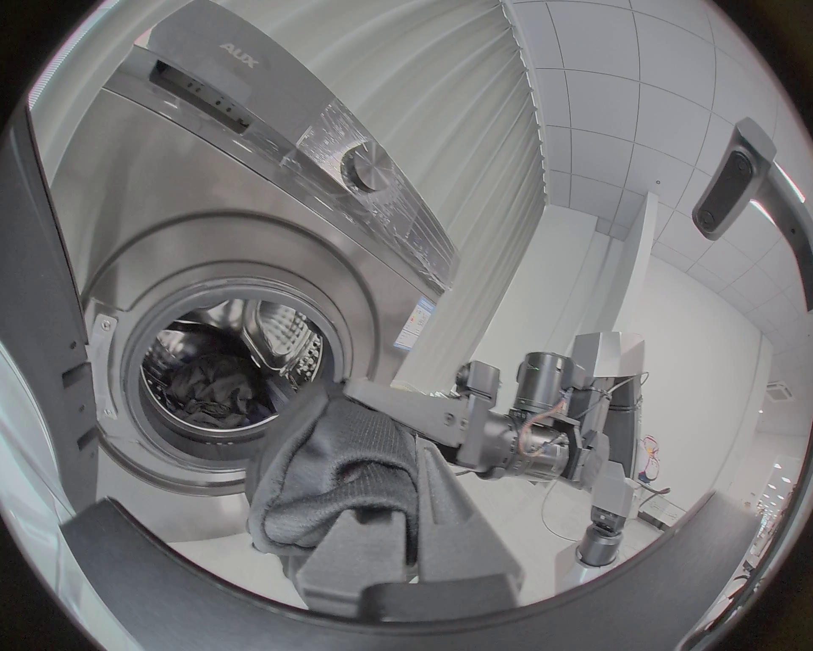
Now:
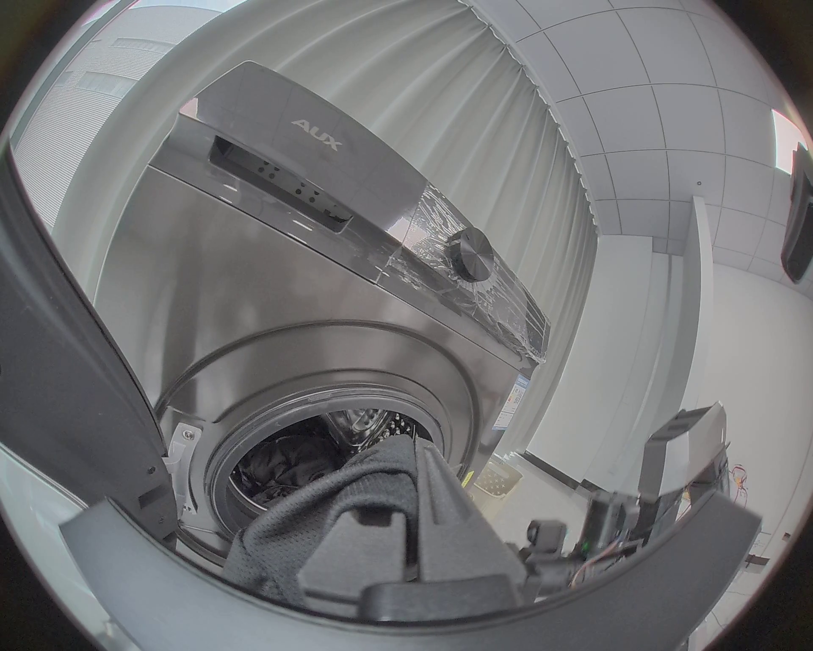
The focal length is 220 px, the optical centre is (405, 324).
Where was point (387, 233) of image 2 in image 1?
[285, 137]
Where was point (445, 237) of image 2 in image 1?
[344, 147]
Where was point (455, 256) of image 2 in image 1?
[351, 165]
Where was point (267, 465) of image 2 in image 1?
[187, 383]
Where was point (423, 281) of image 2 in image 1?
[317, 184]
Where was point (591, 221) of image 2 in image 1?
[541, 188]
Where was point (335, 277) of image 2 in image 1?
[235, 172]
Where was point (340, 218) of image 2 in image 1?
[247, 124]
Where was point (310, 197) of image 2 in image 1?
[227, 108]
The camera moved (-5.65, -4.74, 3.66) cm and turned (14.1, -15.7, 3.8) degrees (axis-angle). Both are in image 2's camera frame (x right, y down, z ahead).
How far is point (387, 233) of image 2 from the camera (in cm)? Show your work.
Match in image 1: (285, 137)
Lens distortion: too large to triangulate
Depth by eye ≈ 17.4 cm
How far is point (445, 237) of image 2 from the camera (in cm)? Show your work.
Match in image 1: (344, 147)
Lens distortion: too large to triangulate
Depth by eye ≈ 21.3 cm
